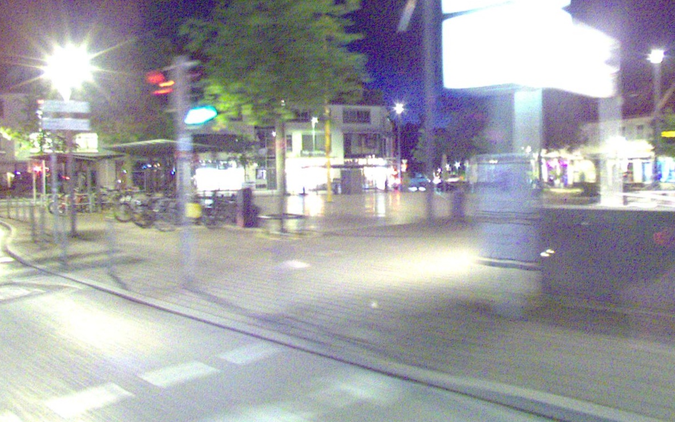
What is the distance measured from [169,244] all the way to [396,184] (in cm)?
4946

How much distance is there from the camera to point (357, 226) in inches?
671

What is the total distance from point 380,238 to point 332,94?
3579 mm

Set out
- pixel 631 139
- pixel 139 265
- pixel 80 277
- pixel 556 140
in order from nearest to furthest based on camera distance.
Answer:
pixel 80 277
pixel 139 265
pixel 556 140
pixel 631 139

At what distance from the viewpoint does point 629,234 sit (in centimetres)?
559

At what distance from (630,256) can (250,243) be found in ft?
29.6

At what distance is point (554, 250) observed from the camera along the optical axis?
6144mm

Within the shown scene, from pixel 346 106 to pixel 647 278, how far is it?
10101mm

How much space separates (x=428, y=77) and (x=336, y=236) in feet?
20.1

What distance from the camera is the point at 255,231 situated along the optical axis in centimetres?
1602

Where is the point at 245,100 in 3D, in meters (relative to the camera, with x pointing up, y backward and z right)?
(2.45, -12.79, -2.08)

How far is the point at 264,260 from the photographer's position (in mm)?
10537

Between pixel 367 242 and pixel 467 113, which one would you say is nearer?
pixel 367 242

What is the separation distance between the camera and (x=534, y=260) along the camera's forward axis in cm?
616

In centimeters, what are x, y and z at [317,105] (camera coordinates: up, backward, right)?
(234, -1276, -45)

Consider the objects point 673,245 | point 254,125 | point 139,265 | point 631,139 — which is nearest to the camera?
point 673,245

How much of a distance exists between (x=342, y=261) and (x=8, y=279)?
18.1ft

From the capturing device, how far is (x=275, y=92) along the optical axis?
13088 millimetres

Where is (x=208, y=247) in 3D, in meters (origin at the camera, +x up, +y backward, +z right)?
(-0.78, -12.78, -2.86)

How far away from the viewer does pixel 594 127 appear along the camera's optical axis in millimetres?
53112

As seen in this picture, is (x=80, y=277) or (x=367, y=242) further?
(x=367, y=242)

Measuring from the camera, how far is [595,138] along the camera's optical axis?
53.1 m

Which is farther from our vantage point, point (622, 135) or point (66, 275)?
point (622, 135)
